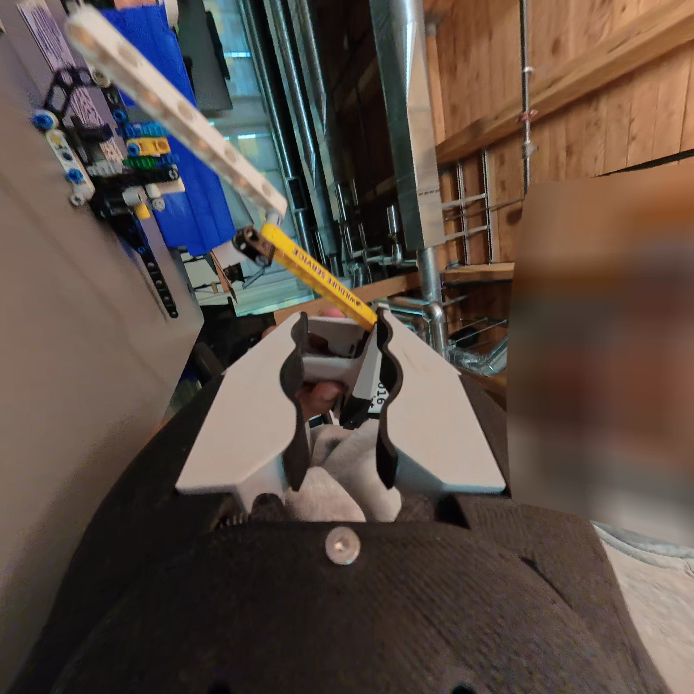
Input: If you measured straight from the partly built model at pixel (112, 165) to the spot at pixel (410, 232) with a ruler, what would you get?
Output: The distance is about 120 inches.
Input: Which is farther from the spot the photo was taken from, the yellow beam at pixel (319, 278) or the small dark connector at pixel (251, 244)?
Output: The yellow beam is the farther one.
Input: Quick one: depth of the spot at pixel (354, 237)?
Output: Maybe 191 inches.
